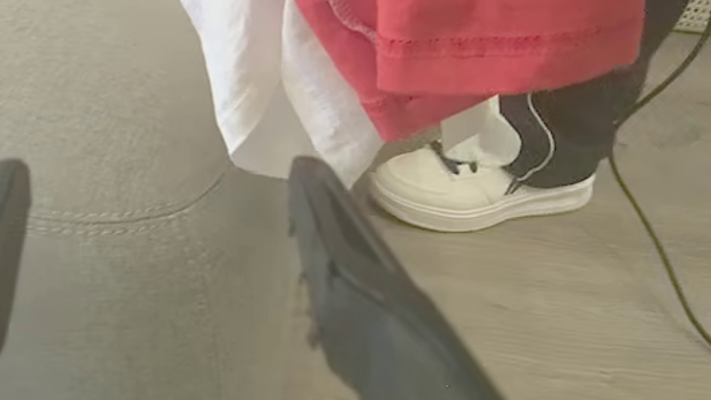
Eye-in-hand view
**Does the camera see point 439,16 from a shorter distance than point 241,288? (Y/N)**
Y

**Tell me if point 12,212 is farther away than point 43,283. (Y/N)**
N

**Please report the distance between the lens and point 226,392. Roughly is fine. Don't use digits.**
Thirty-eight centimetres

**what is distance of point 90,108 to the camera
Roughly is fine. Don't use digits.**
Thirty-four centimetres

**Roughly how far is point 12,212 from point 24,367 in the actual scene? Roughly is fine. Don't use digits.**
Twenty-eight centimetres

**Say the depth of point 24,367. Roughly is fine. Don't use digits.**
Thirty-three centimetres

